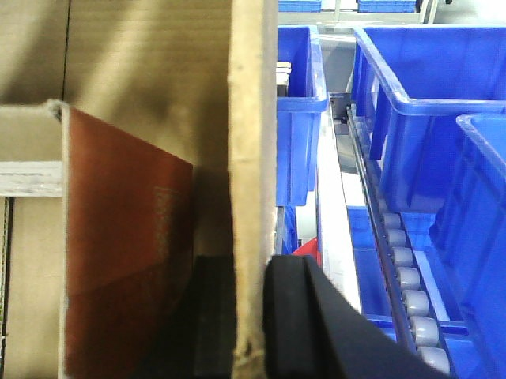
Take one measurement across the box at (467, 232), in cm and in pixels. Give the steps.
Physical size ~ 23.1 cm
Edges: (467, 115), (467, 324)
Size in the image = 324 - 115 = 209 px
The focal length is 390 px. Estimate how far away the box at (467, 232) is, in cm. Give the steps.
Distance from the camera = focal length * physical size / size in the image = 390 * 23.1 / 209 = 43.1 cm
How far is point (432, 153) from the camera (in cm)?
50.9
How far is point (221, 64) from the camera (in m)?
0.266
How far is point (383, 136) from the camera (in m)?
0.606
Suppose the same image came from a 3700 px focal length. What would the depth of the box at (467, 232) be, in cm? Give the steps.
Distance from the camera = focal length * physical size / size in the image = 3700 * 23.1 / 209 = 408.9 cm
